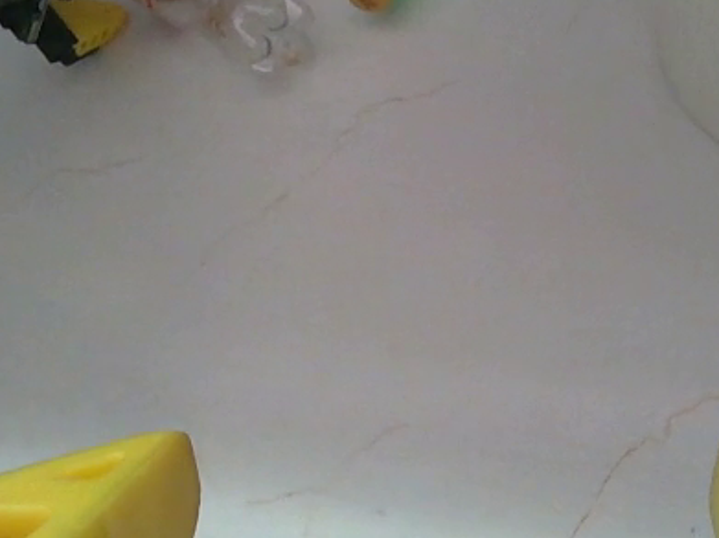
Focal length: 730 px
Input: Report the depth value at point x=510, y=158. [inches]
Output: 16.5
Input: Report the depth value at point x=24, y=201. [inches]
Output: 21.1
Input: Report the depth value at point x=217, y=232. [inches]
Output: 18.5
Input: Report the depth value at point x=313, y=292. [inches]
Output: 16.9
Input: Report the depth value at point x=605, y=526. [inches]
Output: 12.9
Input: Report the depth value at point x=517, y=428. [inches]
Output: 14.1
